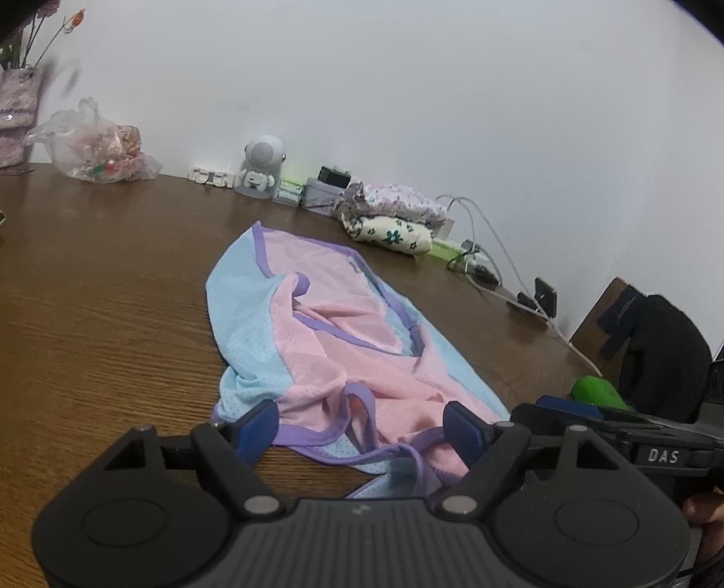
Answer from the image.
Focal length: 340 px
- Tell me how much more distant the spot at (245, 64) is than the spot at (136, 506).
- 0.456 m
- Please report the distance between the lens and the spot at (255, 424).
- 0.120 m
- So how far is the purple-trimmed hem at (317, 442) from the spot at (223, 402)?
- 0.053 m
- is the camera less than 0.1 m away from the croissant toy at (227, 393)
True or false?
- The camera can't see the croissant toy from here.
